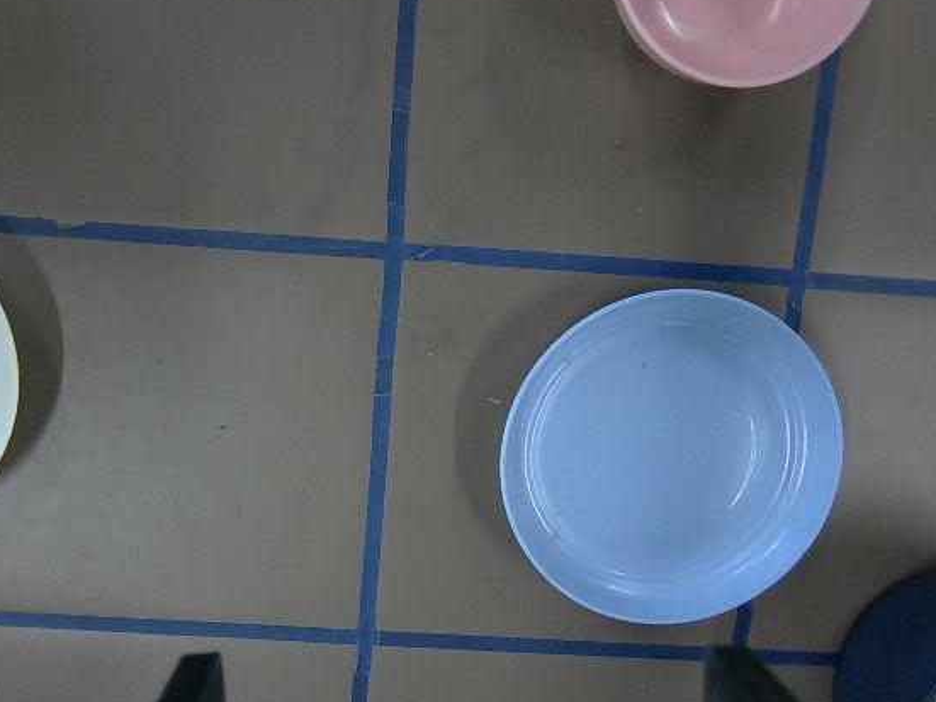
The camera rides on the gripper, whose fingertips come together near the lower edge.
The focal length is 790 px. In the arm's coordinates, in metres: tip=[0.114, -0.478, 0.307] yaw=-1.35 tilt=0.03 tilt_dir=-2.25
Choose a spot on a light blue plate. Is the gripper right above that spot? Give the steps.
Light blue plate: at (671, 458)
Spot straight below the gripper: (412, 418)
Offset right in the picture ≈ 0.157 m
Offset up in the picture ≈ -0.027 m
Picture right, in the arm's axes = (cos(yaw), sin(yaw)) = (cos(-1.35), sin(-1.35)) = (0.219, -0.976)
Picture up, in the arm's axes = (-sin(yaw), cos(yaw)) = (0.976, 0.219)
Move = offset right * picture right + offset up * picture up = 0.157 * (0.219, -0.976) + (-0.027) * (0.976, 0.219) = (0.008, -0.159) m
Goal = tip + move = (0.114, -0.478) + (0.008, -0.159) = (0.122, -0.637) m
Distance to move = sqrt(0.008^2 + (-0.159)^2) = 0.159 m
Lined up (within 0.02 m)? 0.159 >= 0.02, so no
